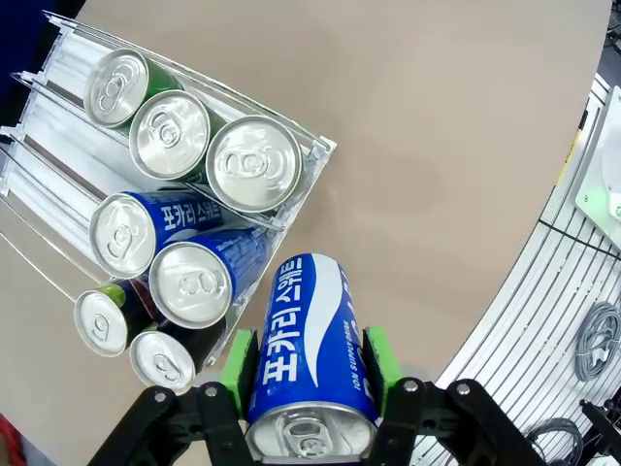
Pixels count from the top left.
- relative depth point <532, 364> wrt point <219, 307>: 11.5 inches
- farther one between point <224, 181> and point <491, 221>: Point <491, 221>
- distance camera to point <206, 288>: 7.6 inches
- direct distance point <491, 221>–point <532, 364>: 13.6 inches
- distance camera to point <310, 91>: 12.2 inches
